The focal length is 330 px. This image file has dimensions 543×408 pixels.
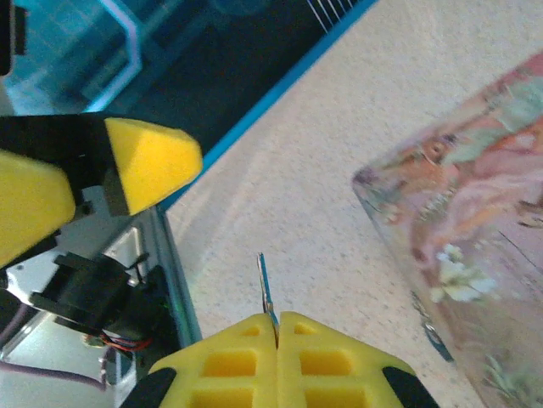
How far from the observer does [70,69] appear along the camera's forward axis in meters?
0.566

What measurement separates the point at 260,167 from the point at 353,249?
251 mm

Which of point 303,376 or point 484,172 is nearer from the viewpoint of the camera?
point 303,376

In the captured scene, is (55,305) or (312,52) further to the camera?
(312,52)

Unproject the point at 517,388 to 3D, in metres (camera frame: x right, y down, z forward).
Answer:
(0.108, 0.080, 0.146)

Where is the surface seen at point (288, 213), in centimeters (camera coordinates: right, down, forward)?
(2.1, 0.8, 43.7)

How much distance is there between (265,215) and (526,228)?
322 millimetres

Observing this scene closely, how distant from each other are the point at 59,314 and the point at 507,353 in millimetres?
402

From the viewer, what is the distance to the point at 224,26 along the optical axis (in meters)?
0.628

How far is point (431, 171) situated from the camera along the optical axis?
0.236 m

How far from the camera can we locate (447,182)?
224mm

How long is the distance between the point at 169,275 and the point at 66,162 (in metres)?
0.368

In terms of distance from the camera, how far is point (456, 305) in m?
0.179

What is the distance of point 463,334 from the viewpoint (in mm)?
169

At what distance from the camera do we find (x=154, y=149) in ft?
0.593

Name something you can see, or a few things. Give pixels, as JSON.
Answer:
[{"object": "key", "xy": [265, 285]}]

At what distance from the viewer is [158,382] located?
0.060m

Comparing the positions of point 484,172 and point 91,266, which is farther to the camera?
point 91,266
